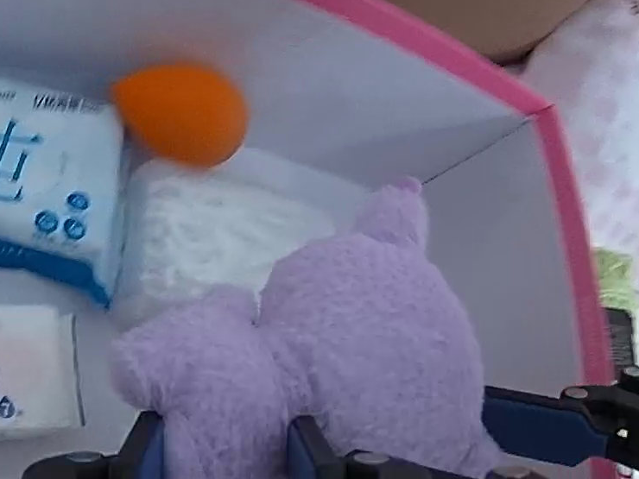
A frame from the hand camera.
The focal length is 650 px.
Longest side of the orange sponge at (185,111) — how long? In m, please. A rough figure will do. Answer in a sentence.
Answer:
In the real world, the longest dimension of the orange sponge at (185,111) is about 0.05 metres.
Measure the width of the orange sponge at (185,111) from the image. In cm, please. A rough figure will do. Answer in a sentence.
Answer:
The physical width of the orange sponge at (185,111) comes out to 4 centimetres.
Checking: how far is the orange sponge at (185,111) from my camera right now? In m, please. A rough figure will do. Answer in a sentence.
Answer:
From where the picture was taken, the orange sponge at (185,111) is about 0.24 metres away.
